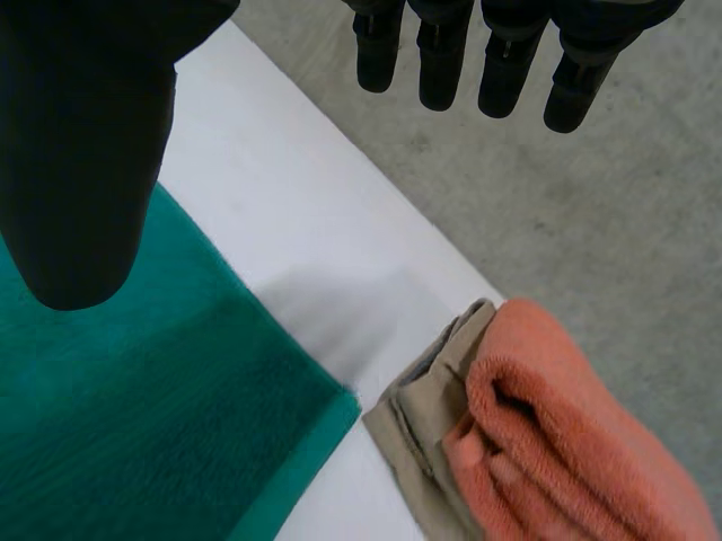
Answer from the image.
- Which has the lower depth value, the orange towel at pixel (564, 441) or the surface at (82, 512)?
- The surface at (82, 512) is closer to the camera.
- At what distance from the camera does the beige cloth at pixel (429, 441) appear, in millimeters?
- The camera is 261 mm from the beige cloth at pixel (429, 441).
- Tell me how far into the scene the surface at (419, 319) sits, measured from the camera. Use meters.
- I'd say 0.435 m.
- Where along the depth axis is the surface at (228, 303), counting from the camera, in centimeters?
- Approximately 28.4 cm.
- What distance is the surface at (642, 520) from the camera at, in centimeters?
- About 20.1 cm from the camera.
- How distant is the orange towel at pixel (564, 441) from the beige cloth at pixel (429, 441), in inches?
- I'd say 3.0 in.
